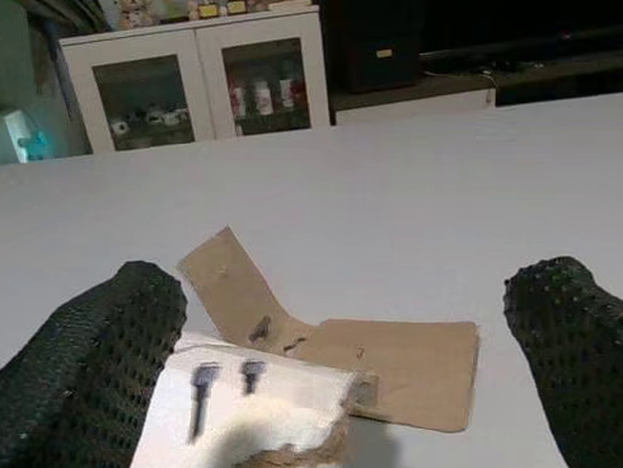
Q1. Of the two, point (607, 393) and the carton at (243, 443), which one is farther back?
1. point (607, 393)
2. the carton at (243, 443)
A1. 2

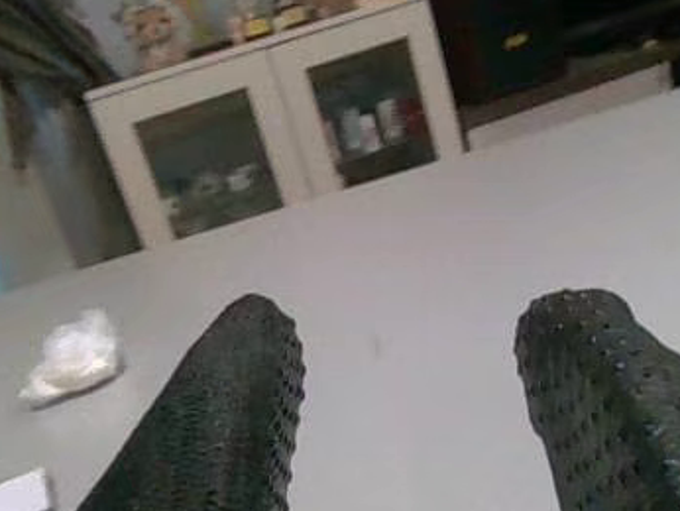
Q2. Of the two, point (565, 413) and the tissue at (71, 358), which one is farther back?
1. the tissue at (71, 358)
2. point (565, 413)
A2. 1

